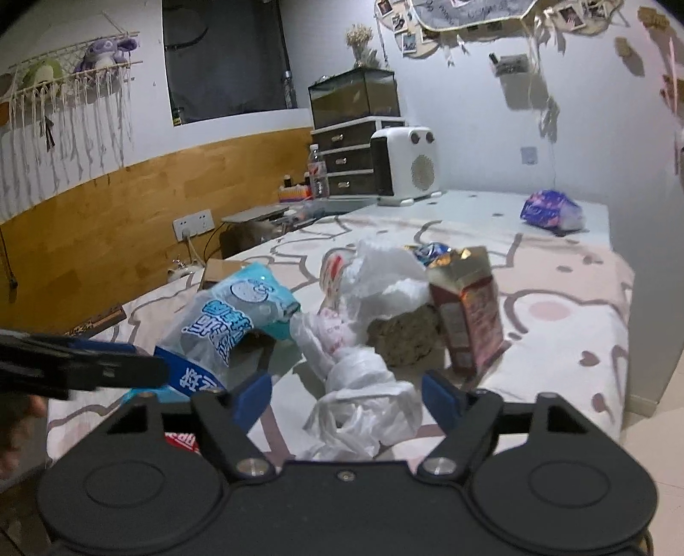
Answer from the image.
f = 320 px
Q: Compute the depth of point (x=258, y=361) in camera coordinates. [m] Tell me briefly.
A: Point (x=258, y=361) appears at a camera distance of 0.298 meters.
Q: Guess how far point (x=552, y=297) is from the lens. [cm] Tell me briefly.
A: Seen from the camera, point (x=552, y=297) lies at a depth of 31.0 centimeters.
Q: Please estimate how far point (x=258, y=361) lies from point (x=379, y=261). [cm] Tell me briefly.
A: A straight line from point (x=258, y=361) to point (x=379, y=261) would be 15.4 centimeters long.
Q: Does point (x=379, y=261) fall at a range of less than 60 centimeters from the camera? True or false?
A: True
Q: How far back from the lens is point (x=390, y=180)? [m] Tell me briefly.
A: The depth of point (x=390, y=180) is 0.856 meters.
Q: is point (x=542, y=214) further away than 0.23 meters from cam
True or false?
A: True
